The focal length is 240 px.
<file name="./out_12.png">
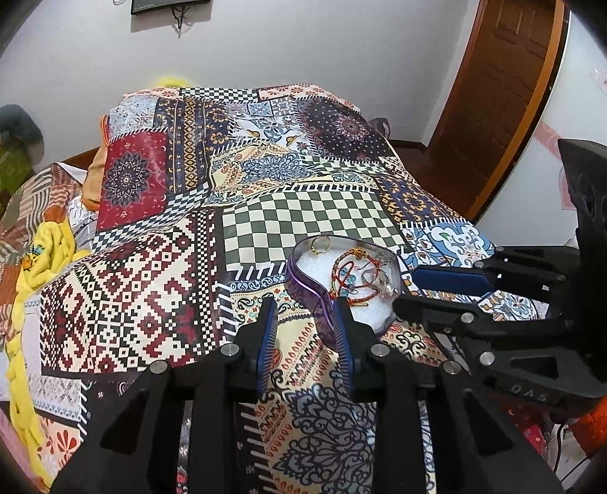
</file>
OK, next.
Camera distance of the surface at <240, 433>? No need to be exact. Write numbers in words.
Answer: Twelve centimetres.
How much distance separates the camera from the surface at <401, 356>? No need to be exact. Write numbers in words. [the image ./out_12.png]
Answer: Seven centimetres.
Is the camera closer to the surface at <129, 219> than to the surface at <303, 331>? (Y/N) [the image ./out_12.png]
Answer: N.
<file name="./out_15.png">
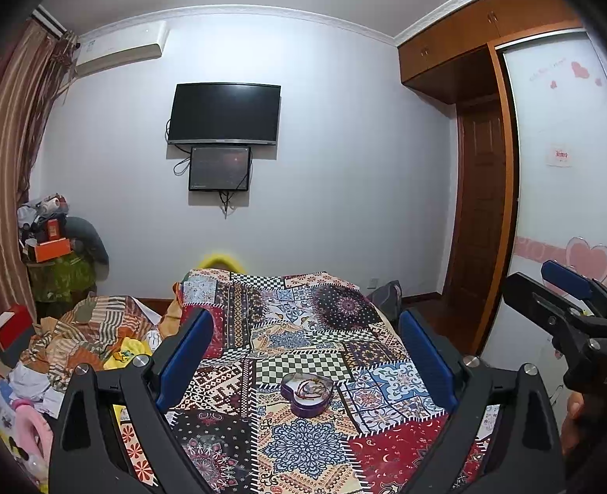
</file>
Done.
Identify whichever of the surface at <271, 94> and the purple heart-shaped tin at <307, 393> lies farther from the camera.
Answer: The surface at <271, 94>.
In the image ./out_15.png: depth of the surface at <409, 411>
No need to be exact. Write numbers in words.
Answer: Thirty-three centimetres.
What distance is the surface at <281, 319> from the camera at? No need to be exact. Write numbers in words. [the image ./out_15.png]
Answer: Eighty-one centimetres.
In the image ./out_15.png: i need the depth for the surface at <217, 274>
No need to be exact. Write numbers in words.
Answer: Ninety-five centimetres.
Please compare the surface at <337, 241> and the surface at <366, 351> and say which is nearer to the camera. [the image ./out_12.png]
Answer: The surface at <366, 351>.
